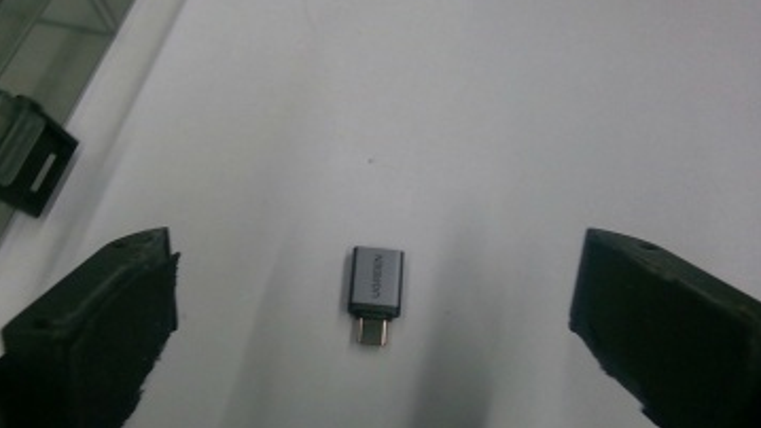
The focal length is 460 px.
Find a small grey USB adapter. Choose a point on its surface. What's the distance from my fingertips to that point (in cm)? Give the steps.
Where the fingertips would meet: pixel (372, 250), depth ≈ 11.4 cm
Small grey USB adapter: pixel (378, 263), depth ≈ 12.9 cm
Forward = object depth − fingertip depth = 12.9 − 11.4 = 1.5 cm
Right of the fingertips ≈ 0.3 cm
Down from the fingertips ≈ 0.5 cm
Distance = √(forward² + right² + down²) = √(1.5² + 0.3² + 0.5²) = 1.6 cm
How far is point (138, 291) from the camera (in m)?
0.08
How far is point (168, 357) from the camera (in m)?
0.13
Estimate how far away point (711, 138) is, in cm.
15.2
